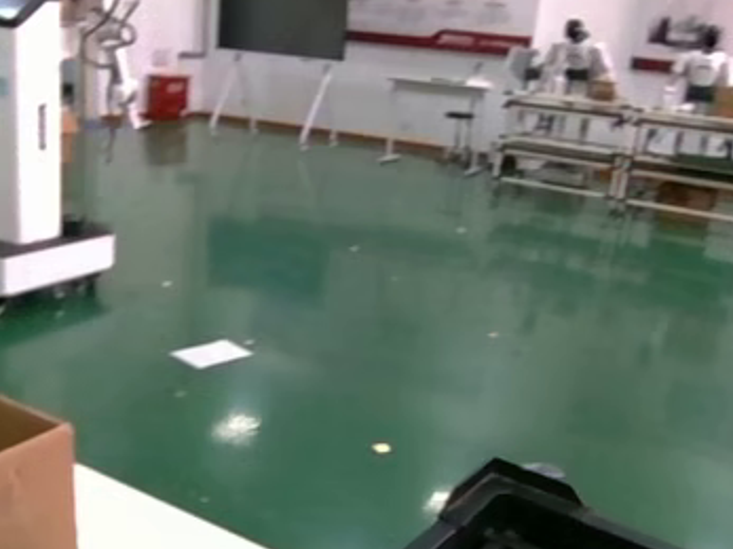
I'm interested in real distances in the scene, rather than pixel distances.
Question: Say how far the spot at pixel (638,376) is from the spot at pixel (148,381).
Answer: 5.9 feet

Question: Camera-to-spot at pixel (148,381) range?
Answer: 8.9 feet

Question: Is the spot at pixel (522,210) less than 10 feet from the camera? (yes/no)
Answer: No

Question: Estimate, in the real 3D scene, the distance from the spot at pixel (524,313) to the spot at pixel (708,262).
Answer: 6.0 feet

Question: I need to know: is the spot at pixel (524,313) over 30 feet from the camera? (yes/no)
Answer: No

